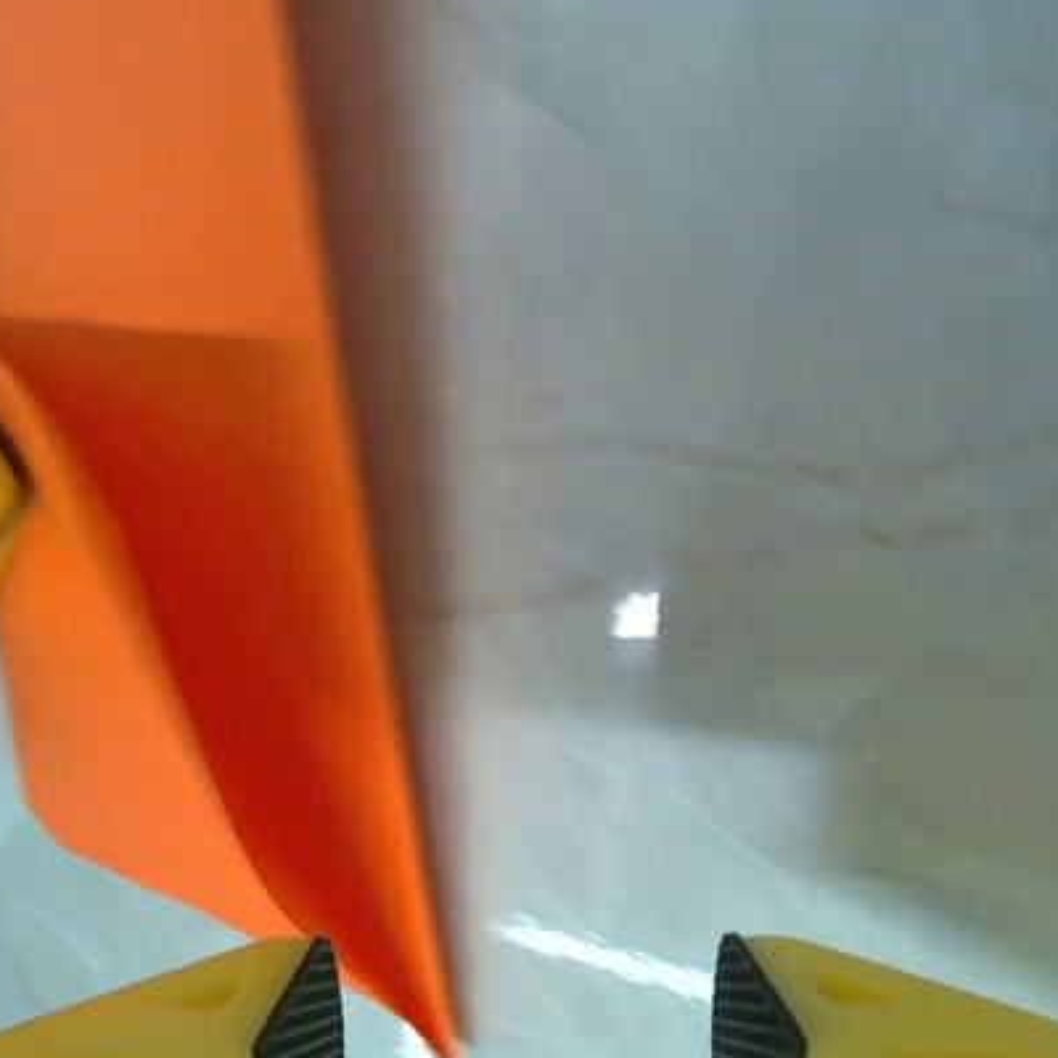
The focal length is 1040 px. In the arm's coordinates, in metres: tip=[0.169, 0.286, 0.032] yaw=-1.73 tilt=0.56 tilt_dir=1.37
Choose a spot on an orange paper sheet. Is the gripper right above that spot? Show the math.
Orange paper sheet: at (78, 122)
Spot straight below the gripper: (651, 830)
Error right in the image ~ -0.071 m
Error up in the image ~ 0.072 m
Image right, in the arm's axes = (cos(yaw), sin(yaw)) = (cos(-1.73), sin(-1.73)) = (-0.159, -0.987)
Image up, in the arm's axes = (-sin(yaw), cos(yaw)) = (0.987, -0.159)
Move = error right * image right + error up * image up = -0.071 * (-0.159, -0.987) + 0.072 * (0.987, -0.159) = (0.082, 0.059) m
New position = tip + move = (0.169, 0.286) + (0.082, 0.059) = (0.251, 0.345) m
Length of the move = sqrt(0.082**2 + 0.059**2) = 0.101 m
Lined up (within 0.02 m)? 0.101 >= 0.02, so no
